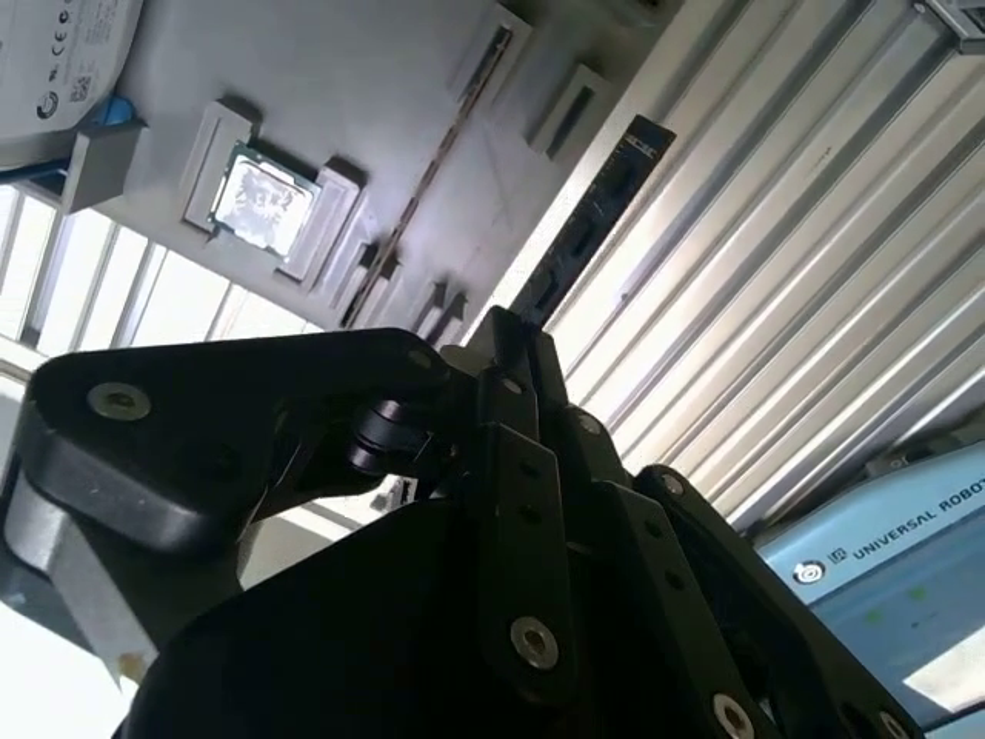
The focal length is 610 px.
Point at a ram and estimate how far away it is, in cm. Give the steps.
Position in the image: (610, 207)
Endpoints: (574, 209), (609, 233)
Apparent size = sqrt((609 - 574)^2 + (233 - 209)^2) = 42 px
True size: about 1.0 cm
Depth = focal length * true size / apparent size = 610 * 1.0 / 42 = 14.5 cm
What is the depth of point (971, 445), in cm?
30.2
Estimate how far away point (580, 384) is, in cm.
31.3
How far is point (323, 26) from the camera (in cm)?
22.9
